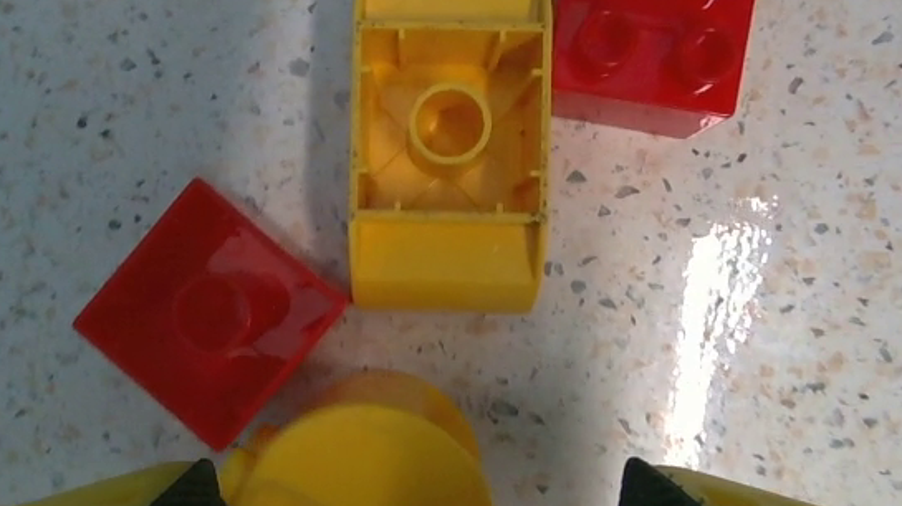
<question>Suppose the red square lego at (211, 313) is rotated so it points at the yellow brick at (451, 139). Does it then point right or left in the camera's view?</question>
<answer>Right.</answer>
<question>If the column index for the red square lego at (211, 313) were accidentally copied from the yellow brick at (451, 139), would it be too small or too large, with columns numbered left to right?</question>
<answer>Too large.</answer>
